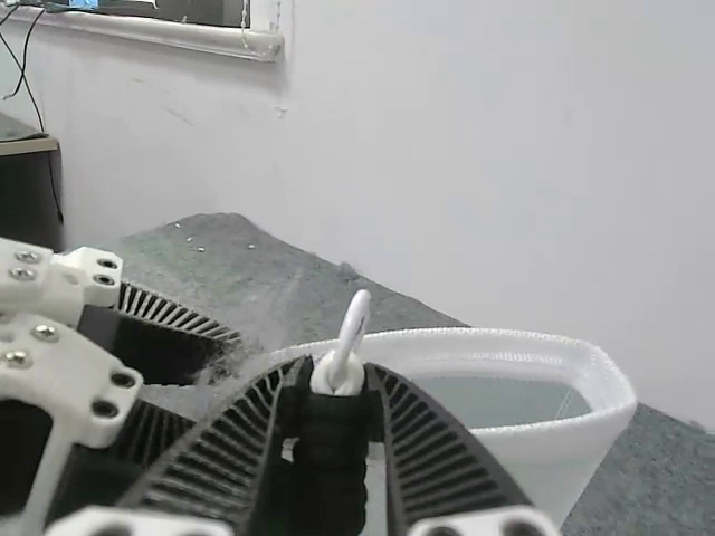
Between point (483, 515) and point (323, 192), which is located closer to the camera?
point (483, 515)

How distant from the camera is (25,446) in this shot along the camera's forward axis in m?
0.100

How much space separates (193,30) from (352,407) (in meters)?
0.679

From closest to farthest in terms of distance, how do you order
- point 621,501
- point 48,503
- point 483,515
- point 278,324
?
point 483,515
point 48,503
point 621,501
point 278,324

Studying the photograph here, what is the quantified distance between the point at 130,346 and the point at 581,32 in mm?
432

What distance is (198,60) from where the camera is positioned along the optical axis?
689mm

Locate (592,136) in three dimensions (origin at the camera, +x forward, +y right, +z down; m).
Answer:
(0.449, 0.200, -0.117)

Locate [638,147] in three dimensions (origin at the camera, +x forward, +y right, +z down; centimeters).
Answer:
(43.1, 23.1, -10.3)

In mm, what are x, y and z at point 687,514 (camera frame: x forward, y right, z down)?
(368, 234, 180)

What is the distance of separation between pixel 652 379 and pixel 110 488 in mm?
500

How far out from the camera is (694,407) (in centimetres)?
46.5

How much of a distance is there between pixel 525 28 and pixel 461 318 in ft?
1.000

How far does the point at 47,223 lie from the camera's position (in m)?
1.131

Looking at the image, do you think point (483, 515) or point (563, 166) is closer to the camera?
point (483, 515)

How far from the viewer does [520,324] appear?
542mm

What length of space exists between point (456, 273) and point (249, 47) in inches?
14.56

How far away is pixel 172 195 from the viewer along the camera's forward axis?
32.79 inches

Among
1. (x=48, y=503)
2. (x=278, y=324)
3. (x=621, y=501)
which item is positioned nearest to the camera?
(x=48, y=503)

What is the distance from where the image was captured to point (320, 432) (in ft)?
0.367

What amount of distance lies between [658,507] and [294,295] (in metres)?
0.413

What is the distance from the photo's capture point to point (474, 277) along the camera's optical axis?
56.1 centimetres

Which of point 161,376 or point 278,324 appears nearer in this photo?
point 161,376

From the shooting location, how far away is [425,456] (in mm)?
89
